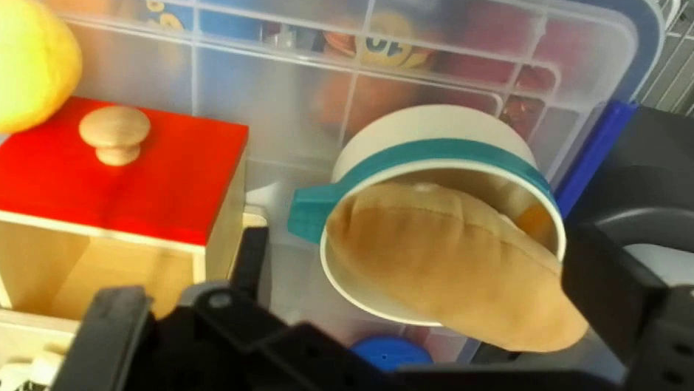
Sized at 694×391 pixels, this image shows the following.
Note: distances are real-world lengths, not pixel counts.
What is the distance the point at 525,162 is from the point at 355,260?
0.093 m

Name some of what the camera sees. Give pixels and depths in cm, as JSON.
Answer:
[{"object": "cream pot", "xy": [438, 130], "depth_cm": 26.6}, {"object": "brown bread", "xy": [453, 264], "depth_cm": 25.9}]

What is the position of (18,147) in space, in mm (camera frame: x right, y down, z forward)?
(-162, -24, 259)

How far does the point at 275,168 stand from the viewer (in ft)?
1.097

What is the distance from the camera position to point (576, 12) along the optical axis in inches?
10.35

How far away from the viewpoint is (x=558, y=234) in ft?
0.836

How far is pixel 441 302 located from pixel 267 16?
0.541ft

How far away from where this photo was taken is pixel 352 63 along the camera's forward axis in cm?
28.6

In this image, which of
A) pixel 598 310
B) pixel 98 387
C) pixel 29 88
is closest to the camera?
pixel 98 387

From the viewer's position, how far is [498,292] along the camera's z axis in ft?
0.851

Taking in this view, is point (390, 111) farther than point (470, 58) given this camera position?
Yes

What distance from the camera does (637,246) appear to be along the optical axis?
0.427m

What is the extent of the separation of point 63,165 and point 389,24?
0.570 feet

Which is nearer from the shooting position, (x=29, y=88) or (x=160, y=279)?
(x=29, y=88)

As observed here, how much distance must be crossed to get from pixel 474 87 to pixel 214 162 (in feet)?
0.470

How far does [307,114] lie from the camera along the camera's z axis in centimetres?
30.7

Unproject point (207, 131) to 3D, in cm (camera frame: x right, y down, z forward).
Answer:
(-7.8, -3.6, 29.8)

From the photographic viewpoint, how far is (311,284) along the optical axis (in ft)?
1.321
